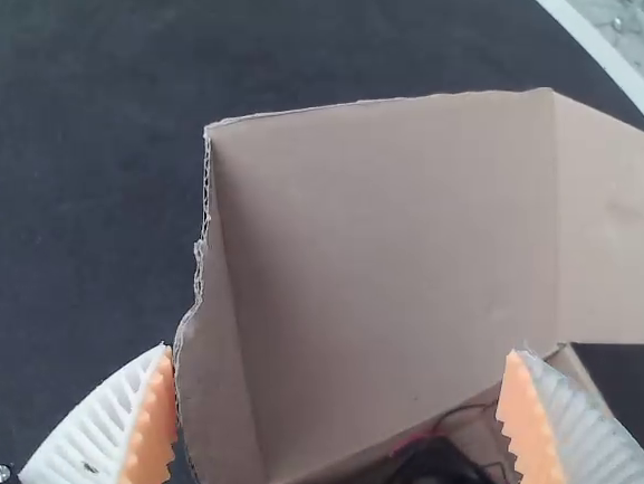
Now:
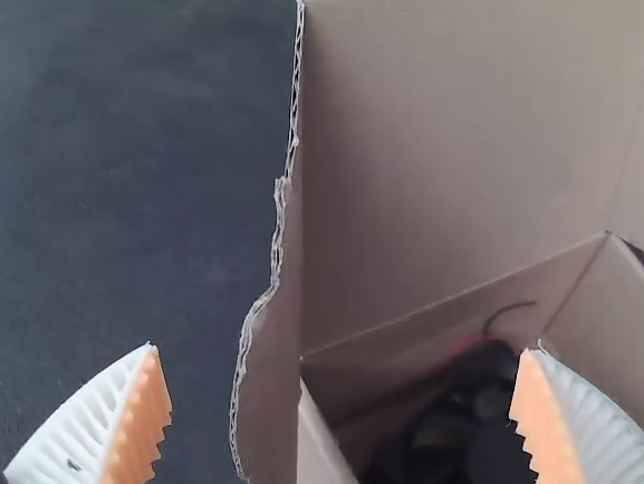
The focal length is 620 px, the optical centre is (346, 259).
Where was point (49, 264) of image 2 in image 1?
[4, 304]
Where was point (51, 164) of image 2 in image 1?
[9, 189]
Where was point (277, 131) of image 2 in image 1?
hidden
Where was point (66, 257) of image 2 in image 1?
[20, 298]
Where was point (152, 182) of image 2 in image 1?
[109, 223]
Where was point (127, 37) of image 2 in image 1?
[95, 47]
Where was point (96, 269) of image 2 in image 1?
[50, 315]
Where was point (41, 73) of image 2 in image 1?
[5, 78]
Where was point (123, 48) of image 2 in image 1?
[89, 60]
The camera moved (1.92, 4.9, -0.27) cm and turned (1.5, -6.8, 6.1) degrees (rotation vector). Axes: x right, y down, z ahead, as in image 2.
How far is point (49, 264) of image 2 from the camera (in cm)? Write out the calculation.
Match in image 1: (4, 304)
Lens distortion: too large to triangulate
Depth by eye ≈ 32.0 cm
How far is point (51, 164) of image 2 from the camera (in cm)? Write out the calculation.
Match in image 1: (9, 189)
Lens distortion: too large to triangulate
Depth by eye ≈ 36.8 cm
